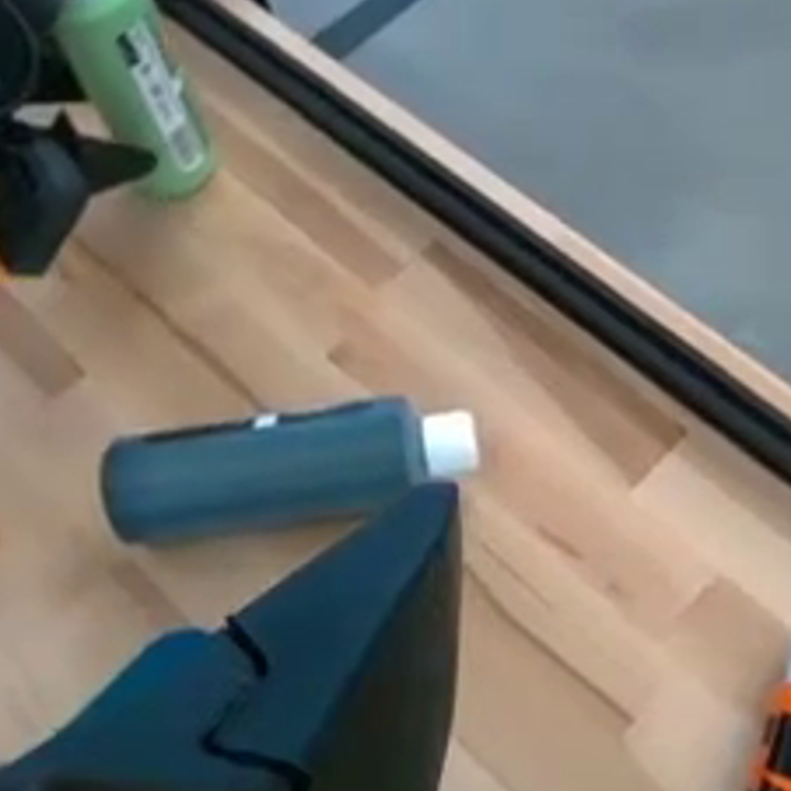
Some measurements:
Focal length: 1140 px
The vertical direction in the picture that takes the grey-blue bottle seen at 274,470 to the green bottle seen at 106,26 is up.
In this photo, the way the green bottle seen at 106,26 must go, left or right, to reach the white cap seen at 446,428 is right.
For the white cap seen at 446,428 versus the green bottle seen at 106,26 in the camera frame, the vertical direction is down.
The white cap seen at 446,428, when compared with the grey-blue bottle seen at 274,470 in the photo, sits on the right.
